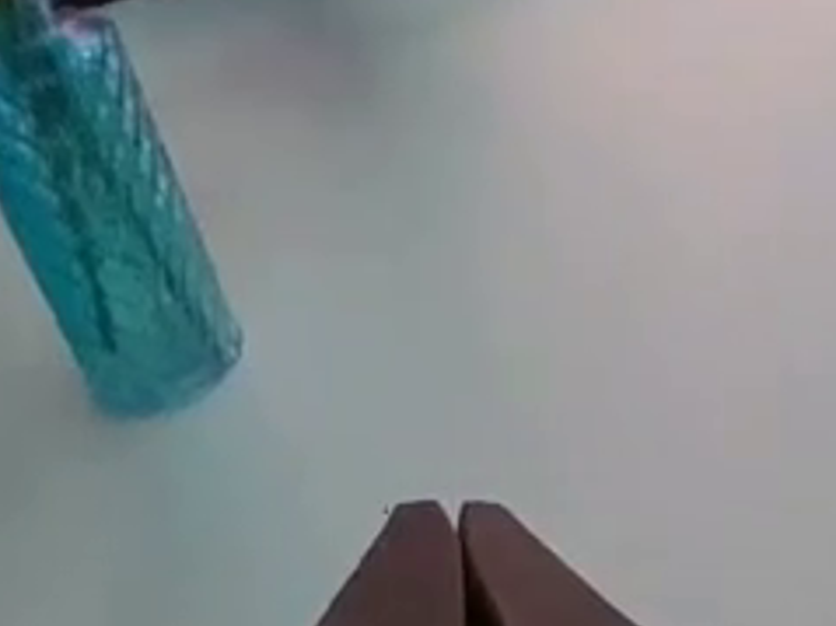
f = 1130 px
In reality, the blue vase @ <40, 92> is 4.9 cm wide.
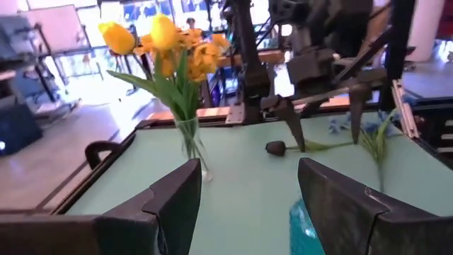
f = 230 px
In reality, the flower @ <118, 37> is 3.3 cm wide.
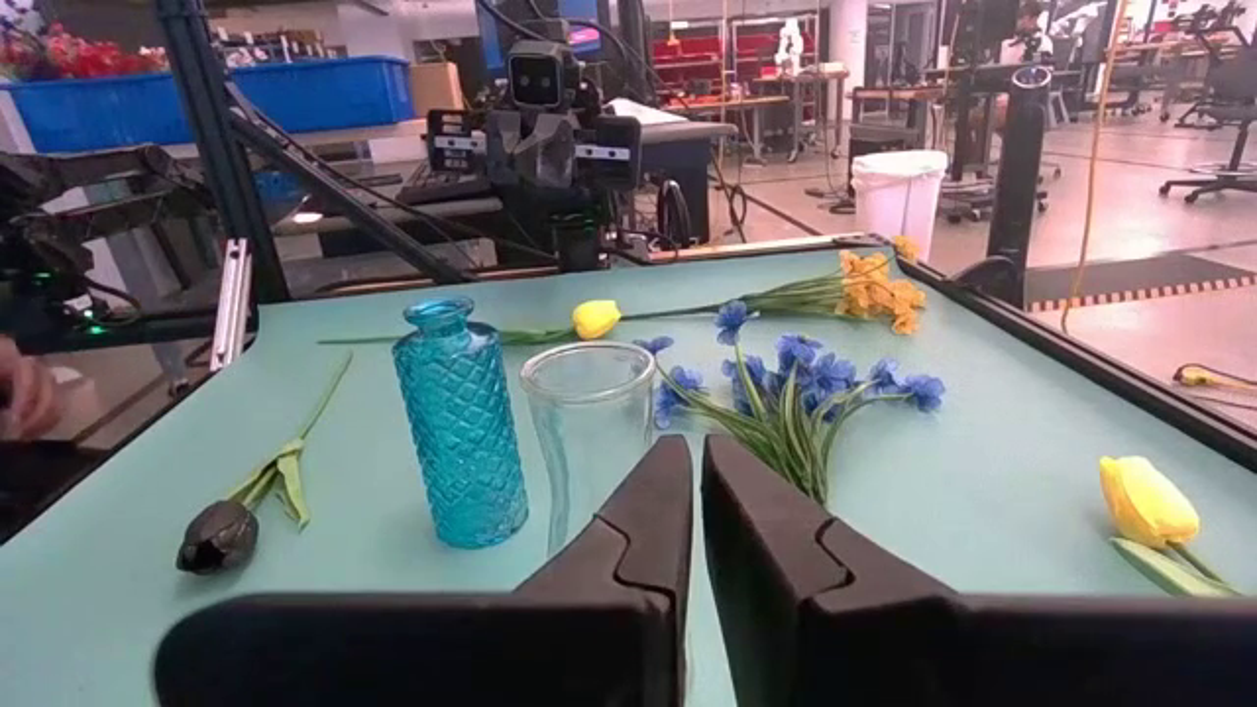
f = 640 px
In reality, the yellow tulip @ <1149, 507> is 3.1 cm wide.
